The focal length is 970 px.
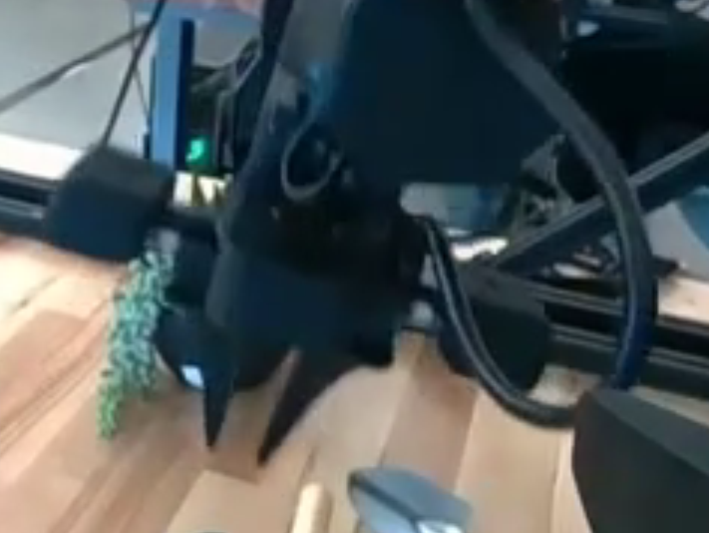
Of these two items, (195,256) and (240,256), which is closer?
(240,256)

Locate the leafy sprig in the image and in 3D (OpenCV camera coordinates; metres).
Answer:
(133, 342), at (-0.139, 0.048, 0.594)

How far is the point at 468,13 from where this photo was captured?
0.854ft

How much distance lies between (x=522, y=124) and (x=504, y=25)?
0.029 m

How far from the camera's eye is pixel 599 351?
71.7 cm

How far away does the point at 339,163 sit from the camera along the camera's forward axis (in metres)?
0.313

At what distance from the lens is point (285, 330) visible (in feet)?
1.020

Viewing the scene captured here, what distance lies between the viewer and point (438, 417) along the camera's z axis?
64.0cm

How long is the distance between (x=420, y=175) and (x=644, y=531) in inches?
7.32

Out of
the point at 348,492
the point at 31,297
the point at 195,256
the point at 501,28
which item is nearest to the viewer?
the point at 501,28

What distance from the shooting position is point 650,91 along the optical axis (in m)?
2.036

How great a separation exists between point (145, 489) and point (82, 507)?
0.038m

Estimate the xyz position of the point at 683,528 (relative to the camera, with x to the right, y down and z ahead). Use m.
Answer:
(0.029, 0.023, 0.092)

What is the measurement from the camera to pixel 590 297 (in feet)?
2.546

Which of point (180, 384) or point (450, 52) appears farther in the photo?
point (180, 384)

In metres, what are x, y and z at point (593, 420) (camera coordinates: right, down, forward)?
(0.025, 0.017, 0.110)

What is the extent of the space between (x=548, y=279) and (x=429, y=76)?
540mm

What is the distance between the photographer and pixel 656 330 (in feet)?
2.477
